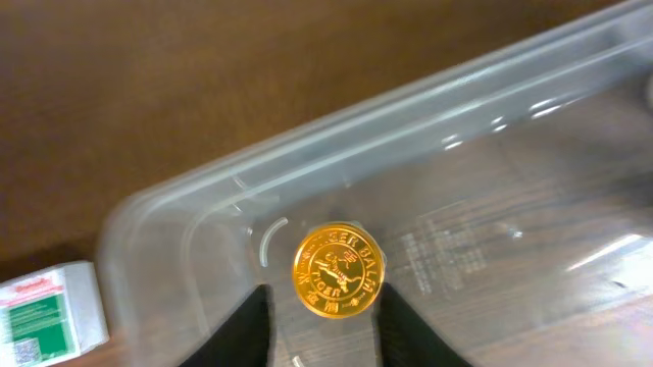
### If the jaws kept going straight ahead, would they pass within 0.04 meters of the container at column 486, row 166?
no

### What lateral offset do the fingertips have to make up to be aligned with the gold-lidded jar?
right: 0.006 meters

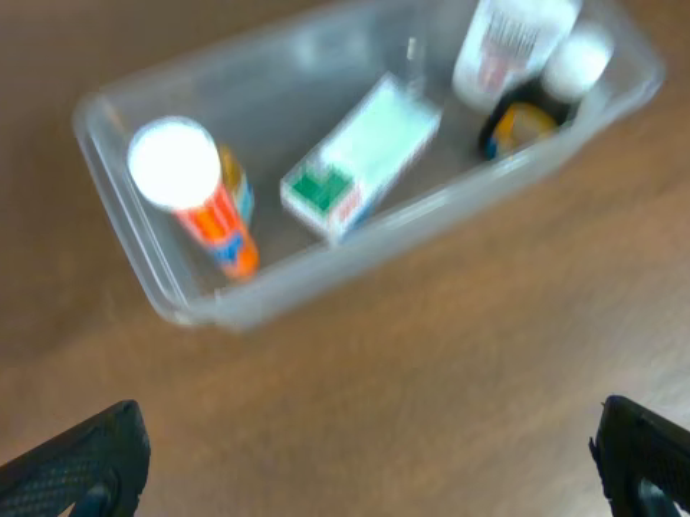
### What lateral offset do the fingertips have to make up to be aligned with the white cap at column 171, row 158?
left: 0.084 meters

